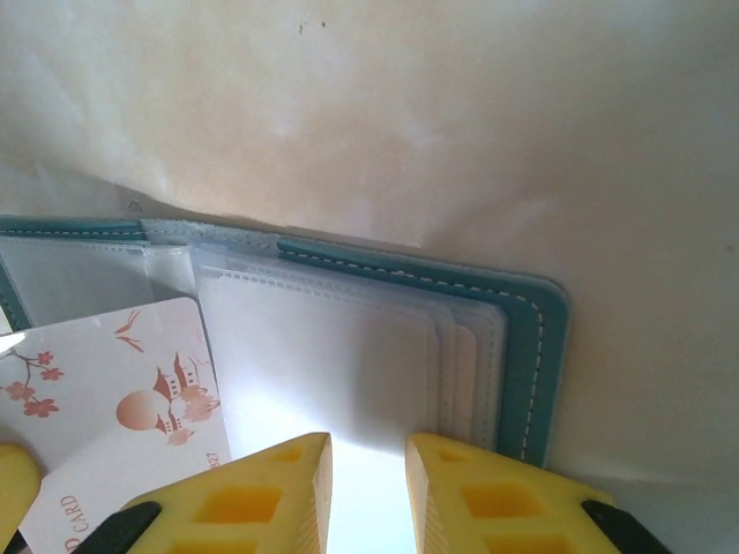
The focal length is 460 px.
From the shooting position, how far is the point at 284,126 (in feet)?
0.28

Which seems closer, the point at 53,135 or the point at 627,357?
the point at 627,357

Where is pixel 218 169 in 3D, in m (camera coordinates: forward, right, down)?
(0.100, -0.033, -0.025)

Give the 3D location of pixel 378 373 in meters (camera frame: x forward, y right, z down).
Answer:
(0.089, 0.002, 0.018)

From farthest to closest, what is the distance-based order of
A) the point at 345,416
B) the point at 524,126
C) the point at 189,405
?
1. the point at 189,405
2. the point at 345,416
3. the point at 524,126

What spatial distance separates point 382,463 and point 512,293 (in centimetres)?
4.9

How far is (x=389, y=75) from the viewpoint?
0.235 feet

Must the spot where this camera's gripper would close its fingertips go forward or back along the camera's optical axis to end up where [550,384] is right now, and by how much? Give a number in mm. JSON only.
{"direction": "back", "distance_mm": 17}

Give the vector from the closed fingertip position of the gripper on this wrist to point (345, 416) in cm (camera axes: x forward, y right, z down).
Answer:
(0.4, -0.6, -0.6)

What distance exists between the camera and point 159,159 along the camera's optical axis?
109 mm

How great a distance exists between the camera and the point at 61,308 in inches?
5.34

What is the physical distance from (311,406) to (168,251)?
5.0 cm

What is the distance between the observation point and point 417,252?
83 mm

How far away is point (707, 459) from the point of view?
7.1cm

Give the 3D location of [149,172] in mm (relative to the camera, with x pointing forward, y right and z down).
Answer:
(113, -55, -27)

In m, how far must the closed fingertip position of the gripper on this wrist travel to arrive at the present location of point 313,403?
0.02

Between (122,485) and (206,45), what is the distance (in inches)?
4.29

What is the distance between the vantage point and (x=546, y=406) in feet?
0.26

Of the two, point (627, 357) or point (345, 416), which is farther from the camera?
point (345, 416)

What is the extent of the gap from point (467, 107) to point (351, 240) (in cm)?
3.3

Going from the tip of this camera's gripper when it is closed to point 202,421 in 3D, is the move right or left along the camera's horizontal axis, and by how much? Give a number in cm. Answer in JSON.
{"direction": "left", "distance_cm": 4.6}

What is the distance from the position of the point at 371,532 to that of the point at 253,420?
4.0 cm

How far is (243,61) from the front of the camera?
85 millimetres

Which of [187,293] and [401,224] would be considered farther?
[187,293]

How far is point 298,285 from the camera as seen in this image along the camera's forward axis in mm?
91

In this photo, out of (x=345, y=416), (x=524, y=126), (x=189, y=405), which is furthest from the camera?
(x=189, y=405)
